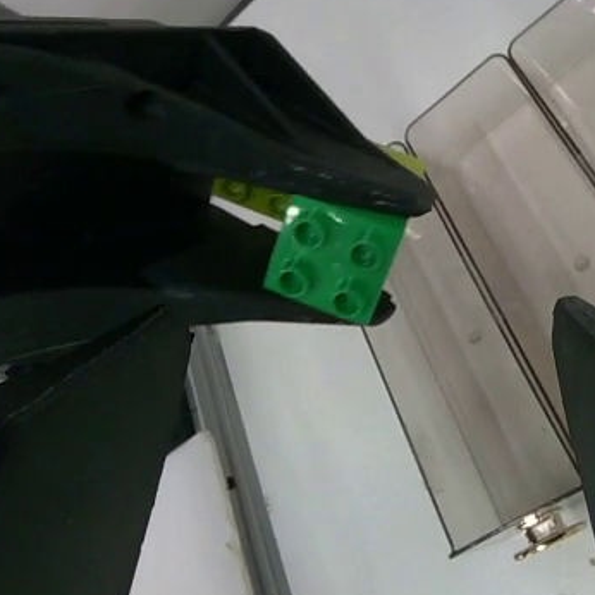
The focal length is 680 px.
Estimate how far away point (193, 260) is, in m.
0.196
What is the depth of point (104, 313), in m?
0.177
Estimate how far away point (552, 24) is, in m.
0.383
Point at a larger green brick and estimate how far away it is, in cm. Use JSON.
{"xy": [334, 251], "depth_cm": 18.3}
